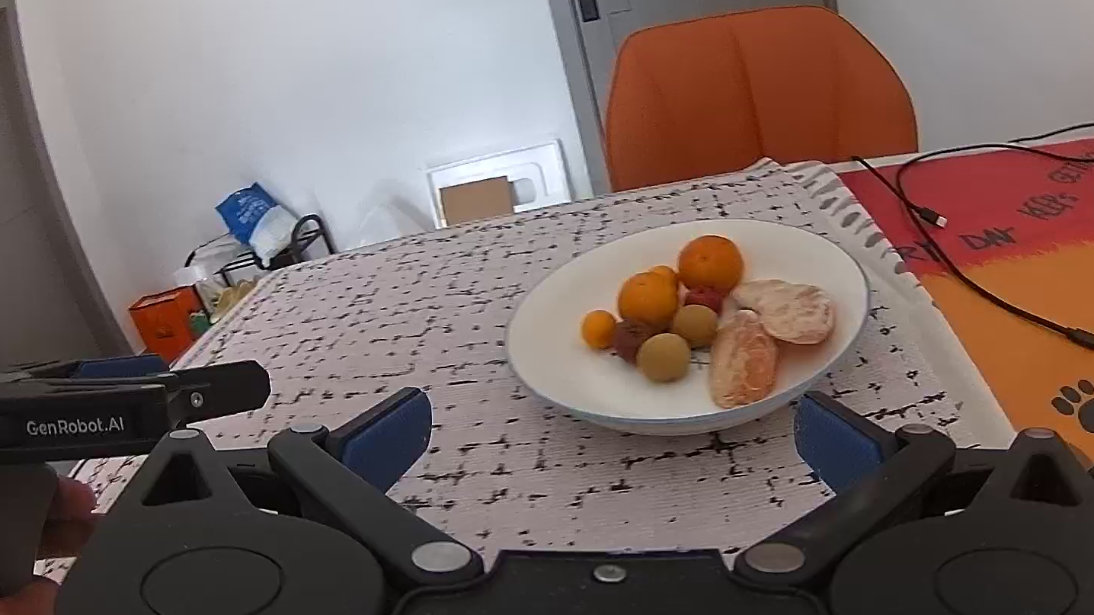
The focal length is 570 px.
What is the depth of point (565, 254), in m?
0.494
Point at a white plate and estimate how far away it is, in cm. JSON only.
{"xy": [574, 378], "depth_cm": 32.1}
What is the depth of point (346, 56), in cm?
170.1
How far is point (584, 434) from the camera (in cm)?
29.0
